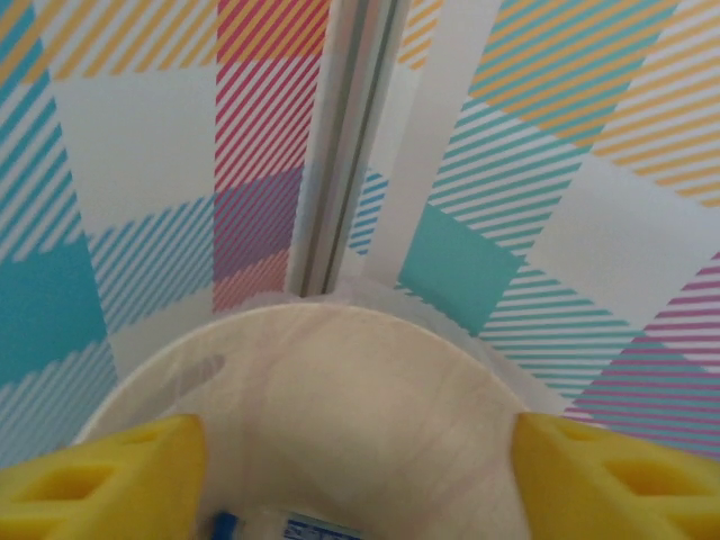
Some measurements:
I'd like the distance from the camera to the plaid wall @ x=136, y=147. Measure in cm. I'd say 24.0 centimetres.
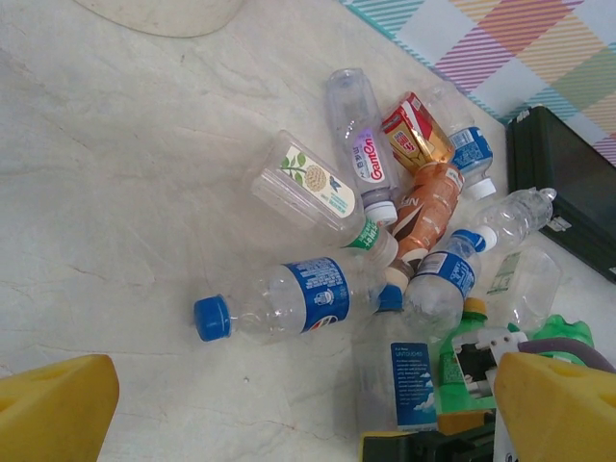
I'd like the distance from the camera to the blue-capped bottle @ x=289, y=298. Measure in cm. I'd say 27.7 centimetres.
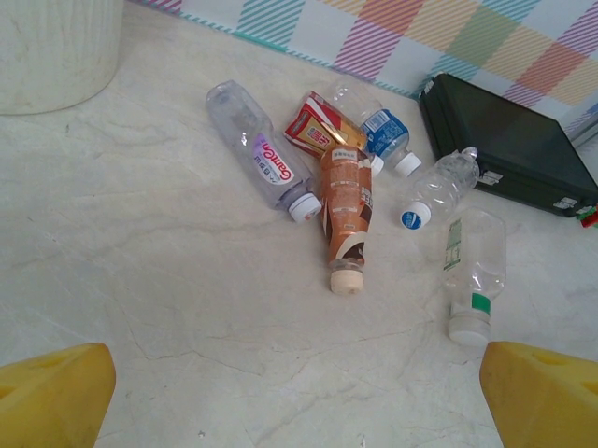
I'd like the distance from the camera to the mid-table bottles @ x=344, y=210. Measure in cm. I'd say 38.1 centimetres.
